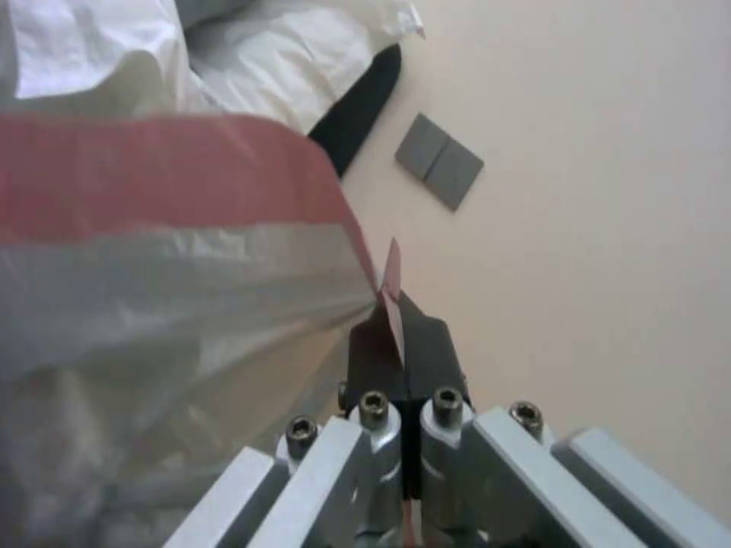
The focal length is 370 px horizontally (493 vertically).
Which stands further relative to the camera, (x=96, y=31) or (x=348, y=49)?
(x=348, y=49)

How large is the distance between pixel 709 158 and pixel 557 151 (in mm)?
204

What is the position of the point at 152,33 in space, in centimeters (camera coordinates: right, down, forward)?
(-20.0, -17.2, 34.4)

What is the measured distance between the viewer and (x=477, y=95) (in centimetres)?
74.4

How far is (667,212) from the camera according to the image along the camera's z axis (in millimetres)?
556

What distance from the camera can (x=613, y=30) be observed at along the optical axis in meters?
0.644

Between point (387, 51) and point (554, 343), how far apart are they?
0.561 metres

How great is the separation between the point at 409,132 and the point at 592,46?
352 mm

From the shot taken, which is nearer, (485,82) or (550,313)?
(550,313)

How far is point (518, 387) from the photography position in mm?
607

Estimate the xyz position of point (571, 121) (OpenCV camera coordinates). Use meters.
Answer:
(0.362, -0.207, 0.649)

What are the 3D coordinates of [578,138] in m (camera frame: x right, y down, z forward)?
(0.368, -0.182, 0.638)

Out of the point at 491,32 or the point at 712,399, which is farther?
the point at 491,32

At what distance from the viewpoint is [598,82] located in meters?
0.639

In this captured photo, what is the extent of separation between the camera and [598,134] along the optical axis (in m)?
0.624

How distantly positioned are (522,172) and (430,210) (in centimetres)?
17.7

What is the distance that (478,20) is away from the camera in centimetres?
77.4

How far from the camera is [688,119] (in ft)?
1.861

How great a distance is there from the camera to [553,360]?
590 millimetres

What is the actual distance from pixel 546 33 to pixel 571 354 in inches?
18.03

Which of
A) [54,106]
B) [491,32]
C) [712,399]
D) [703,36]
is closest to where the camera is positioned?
[54,106]

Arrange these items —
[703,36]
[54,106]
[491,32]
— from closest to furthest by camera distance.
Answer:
[54,106] < [703,36] < [491,32]

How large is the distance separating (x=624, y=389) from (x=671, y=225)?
0.653ft
